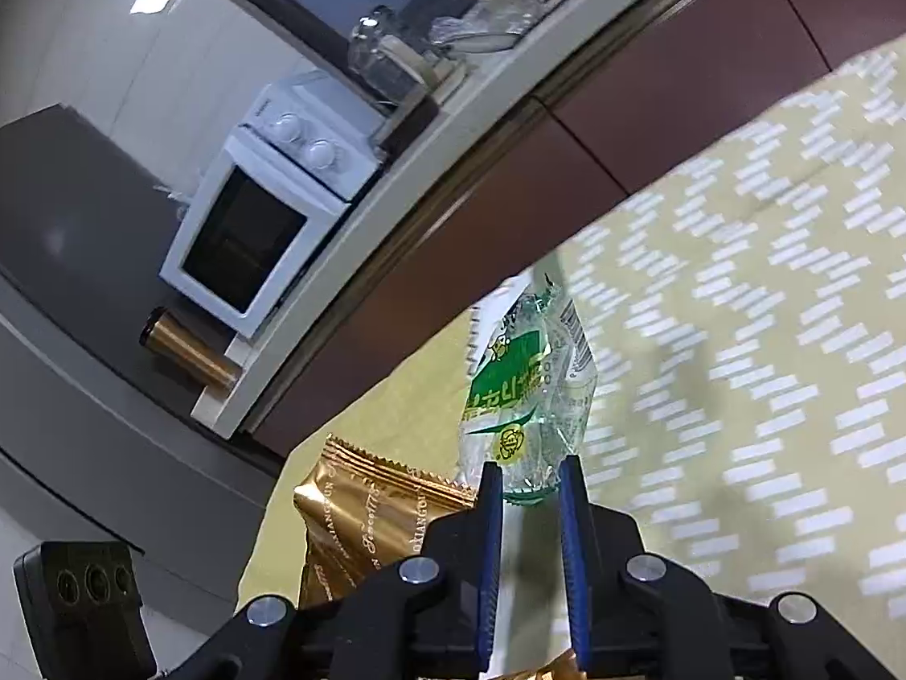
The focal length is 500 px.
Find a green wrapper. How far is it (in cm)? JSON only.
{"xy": [533, 381], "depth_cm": 13.4}
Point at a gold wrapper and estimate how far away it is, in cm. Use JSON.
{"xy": [363, 508], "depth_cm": 14.9}
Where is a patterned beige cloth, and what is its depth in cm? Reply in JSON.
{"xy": [877, 333], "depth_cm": 12.3}
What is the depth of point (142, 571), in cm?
91.0
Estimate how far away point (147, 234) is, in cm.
86.7
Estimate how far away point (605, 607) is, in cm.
7.2
